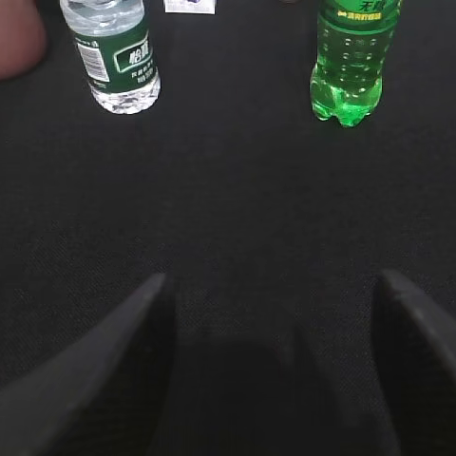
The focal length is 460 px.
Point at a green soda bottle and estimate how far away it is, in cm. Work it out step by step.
Location: (353, 28)
Edge pixels: (318, 51), (382, 65)
Size in pixels = sqrt((382 - 318)^2 + (65 - 51)^2) = 66 px
True size: about 4.8 cm
Depth = focal length * true size / size in pixels = 460 * 4.8 / 66 = 33.5 cm
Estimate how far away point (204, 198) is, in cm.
33.2
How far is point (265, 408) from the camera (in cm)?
24.8
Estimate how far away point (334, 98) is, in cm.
36.6
